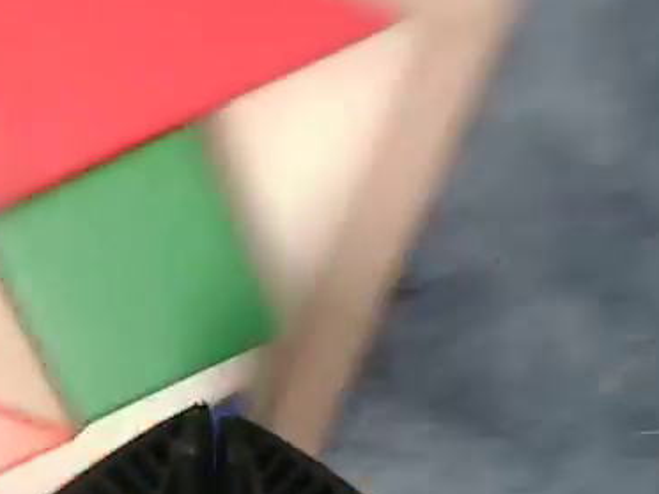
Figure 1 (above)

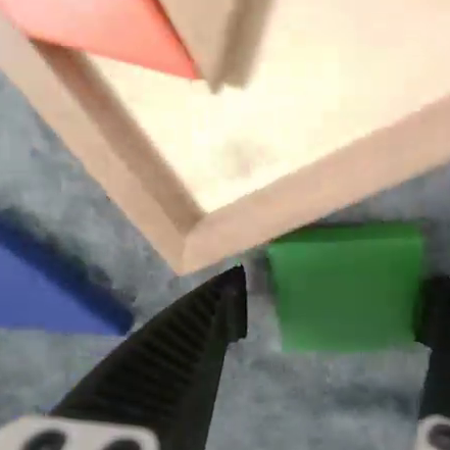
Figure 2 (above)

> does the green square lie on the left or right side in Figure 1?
left
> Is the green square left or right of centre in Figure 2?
right
